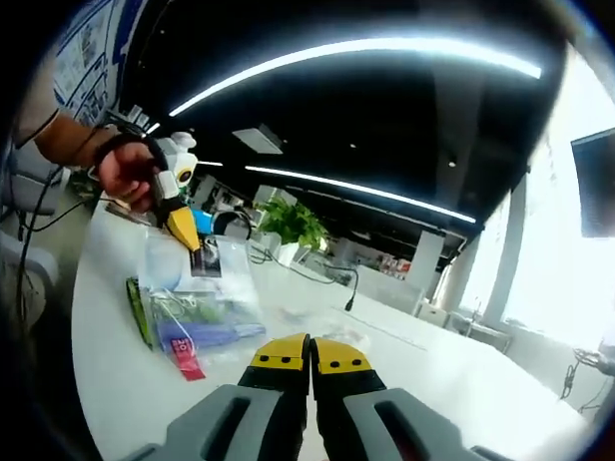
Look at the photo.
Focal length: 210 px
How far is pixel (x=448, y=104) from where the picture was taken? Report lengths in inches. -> 62.9
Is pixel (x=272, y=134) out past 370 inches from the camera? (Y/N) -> N
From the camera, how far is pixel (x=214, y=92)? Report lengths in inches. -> 109.6
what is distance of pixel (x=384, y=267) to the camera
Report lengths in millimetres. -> 4925
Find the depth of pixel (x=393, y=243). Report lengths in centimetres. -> 500.6
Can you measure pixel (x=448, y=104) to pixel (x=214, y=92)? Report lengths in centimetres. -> 347.2
